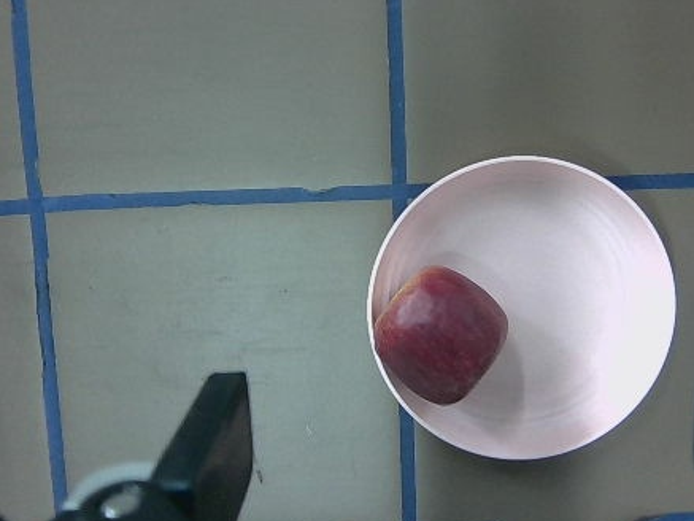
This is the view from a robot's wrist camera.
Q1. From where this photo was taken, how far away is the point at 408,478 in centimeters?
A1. Roughly 52.3 centimetres.

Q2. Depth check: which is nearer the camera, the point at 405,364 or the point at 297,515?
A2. The point at 405,364 sits closer.

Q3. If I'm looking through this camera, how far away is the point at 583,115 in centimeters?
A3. I'd say 47.1 centimetres.

